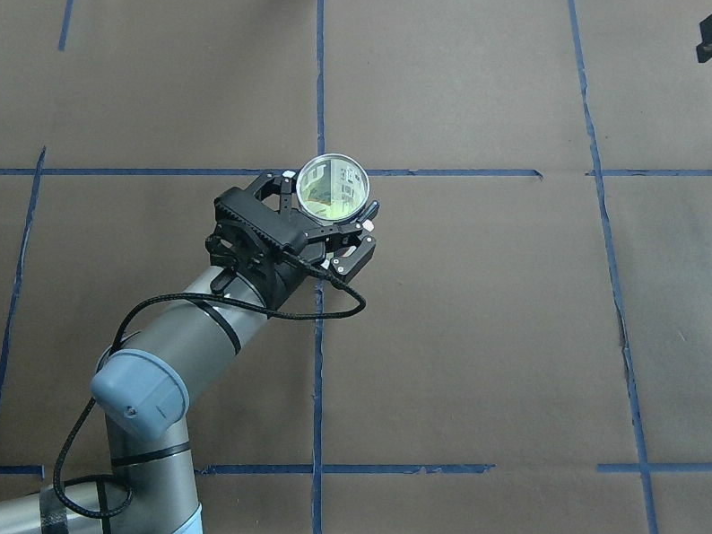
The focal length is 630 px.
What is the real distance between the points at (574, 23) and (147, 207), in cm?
71.4
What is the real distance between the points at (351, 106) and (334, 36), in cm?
12.8
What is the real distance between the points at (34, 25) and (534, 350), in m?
0.889
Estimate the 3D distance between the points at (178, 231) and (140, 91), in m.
0.237
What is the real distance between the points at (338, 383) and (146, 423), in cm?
33.2
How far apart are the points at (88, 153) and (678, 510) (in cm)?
89.7
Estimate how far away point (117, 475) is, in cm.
58.7
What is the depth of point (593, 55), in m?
0.978
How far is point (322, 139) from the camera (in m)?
0.921
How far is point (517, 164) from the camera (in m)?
0.902
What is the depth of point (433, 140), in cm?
91.7
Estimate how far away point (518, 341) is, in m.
0.816
